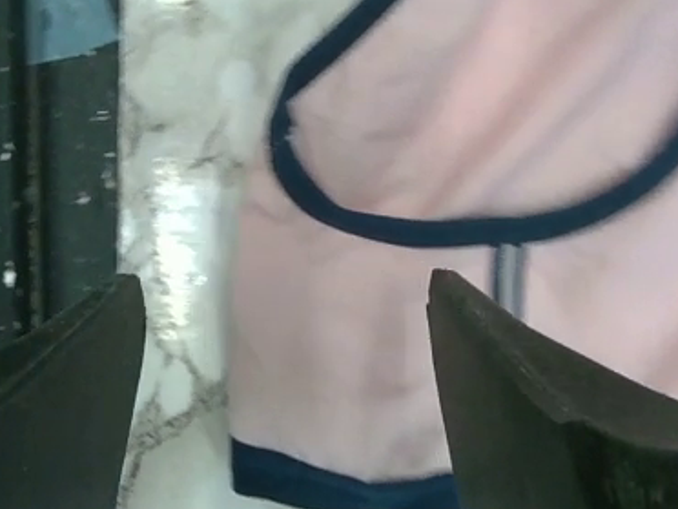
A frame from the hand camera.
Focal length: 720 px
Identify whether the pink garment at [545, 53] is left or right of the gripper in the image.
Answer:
right
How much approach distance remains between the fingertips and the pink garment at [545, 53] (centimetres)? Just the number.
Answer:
6.8
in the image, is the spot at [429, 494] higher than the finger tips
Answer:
no
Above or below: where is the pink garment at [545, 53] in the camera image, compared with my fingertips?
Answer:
above
